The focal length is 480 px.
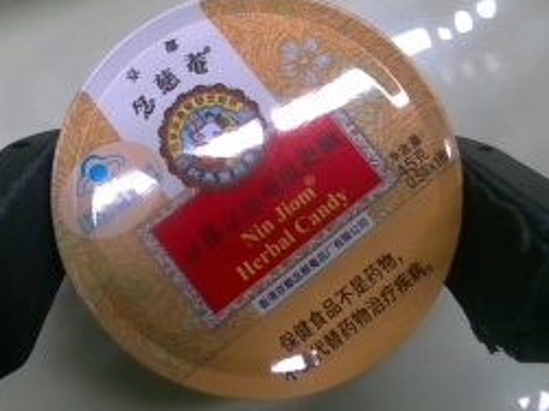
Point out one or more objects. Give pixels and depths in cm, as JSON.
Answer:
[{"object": "round gold candy tin", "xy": [259, 189], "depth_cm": 7.1}]

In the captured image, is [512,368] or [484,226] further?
[512,368]

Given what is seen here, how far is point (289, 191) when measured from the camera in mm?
72

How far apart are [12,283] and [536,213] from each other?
0.075 meters

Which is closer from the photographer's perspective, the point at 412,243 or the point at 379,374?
the point at 412,243

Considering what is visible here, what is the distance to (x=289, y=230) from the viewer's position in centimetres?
7.1

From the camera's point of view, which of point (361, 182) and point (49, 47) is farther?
point (49, 47)

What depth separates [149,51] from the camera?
71 mm

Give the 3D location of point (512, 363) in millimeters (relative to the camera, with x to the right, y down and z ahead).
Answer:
(50, 34, 108)

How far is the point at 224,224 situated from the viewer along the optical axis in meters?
0.070

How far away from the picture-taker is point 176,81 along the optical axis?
7.1 centimetres

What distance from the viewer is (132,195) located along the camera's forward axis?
6.9 centimetres

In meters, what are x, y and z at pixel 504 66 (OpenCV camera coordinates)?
(0.049, -0.030, 0.110)

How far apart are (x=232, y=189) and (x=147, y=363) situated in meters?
0.029

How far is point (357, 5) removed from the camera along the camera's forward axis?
0.106 metres

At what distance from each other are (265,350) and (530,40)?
0.297ft

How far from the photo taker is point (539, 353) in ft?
0.244
